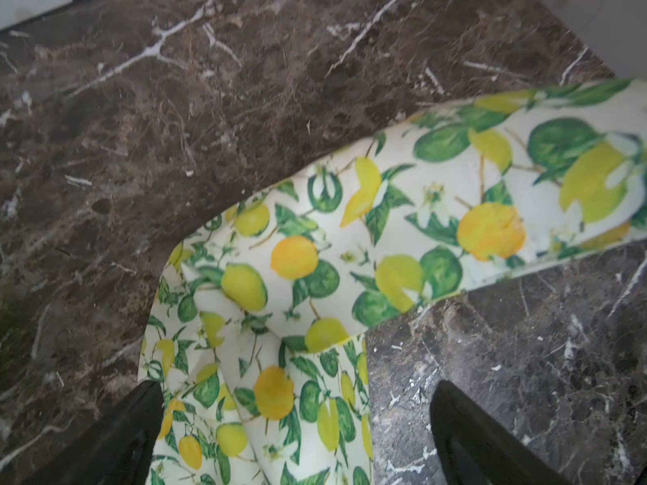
[INFO] the skirt at (x=330, y=273) to the point at (x=290, y=265) dist: 2 centimetres
[INFO] deeper object, the skirt at (x=330, y=273) vs the point at (x=596, y=439): the point at (x=596, y=439)
[INFO] the point at (x=290, y=265) depth estimate: 13 centimetres
